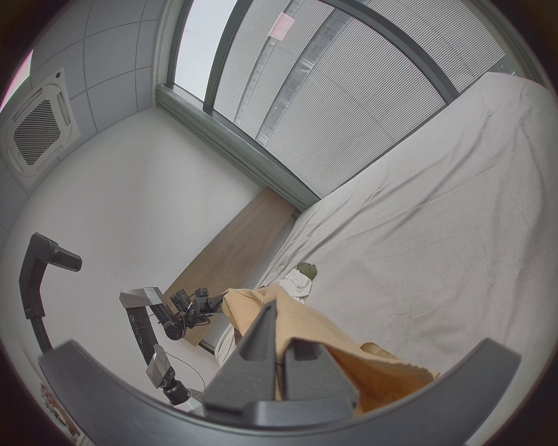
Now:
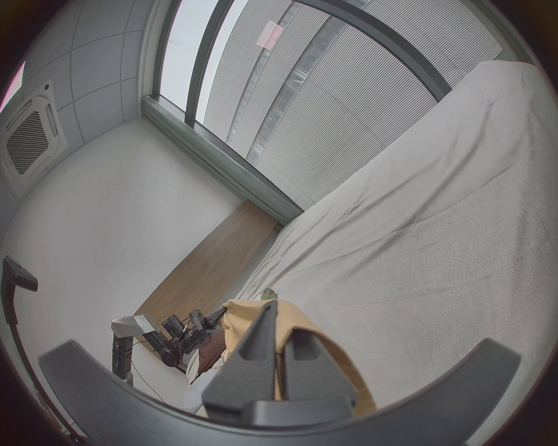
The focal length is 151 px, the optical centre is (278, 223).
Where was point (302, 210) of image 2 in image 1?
[320, 197]
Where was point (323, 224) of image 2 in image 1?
[348, 207]
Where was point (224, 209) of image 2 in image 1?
[245, 195]
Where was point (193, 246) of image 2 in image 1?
[218, 230]
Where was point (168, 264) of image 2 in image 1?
[194, 247]
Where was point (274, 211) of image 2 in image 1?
[293, 198]
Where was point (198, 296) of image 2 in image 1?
[226, 276]
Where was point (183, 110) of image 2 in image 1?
[200, 99]
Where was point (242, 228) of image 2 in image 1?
[263, 213]
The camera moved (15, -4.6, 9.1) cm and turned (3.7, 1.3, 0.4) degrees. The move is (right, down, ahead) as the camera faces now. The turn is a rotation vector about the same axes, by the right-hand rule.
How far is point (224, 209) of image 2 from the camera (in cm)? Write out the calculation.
Match in image 1: (245, 195)
Lens distortion: small
Corrected for the turn = (245, 195) rotated by (-3.7, -1.3, -0.4) degrees = (242, 205)
Parallax in x = 242 - 224 = 18 px
Pixels from centre = 242 - 278 = -36 px
Depth = (focal length * move right - pixels from centre * move ahead) / parallax = (151 * 15 - (-36) * 9.1) / 18 = (2265 - (-327.6)) / 18 = 2592.6 / 18 = 144.0 cm
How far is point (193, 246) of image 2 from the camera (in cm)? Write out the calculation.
Match in image 1: (218, 230)
Lens distortion: too large to triangulate
Depth ≈ 113.1 cm
